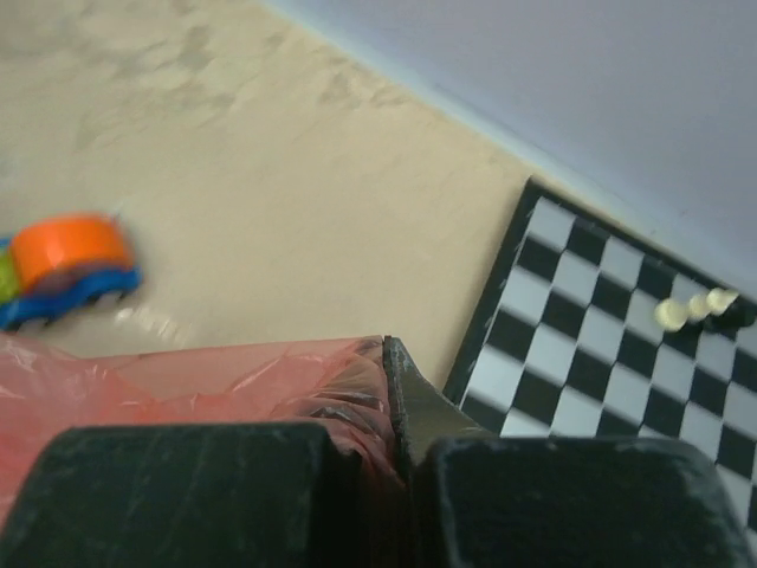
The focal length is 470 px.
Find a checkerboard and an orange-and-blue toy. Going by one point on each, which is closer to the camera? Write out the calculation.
Checkerboard: at (565, 355), depth ≈ 36.7 cm
Orange-and-blue toy: at (62, 263), depth ≈ 27.5 cm
Comparison: 27.5 < 36.7
Answer: orange-and-blue toy
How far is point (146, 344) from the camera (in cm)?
32.3
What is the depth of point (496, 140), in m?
0.438
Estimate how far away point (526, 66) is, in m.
0.394
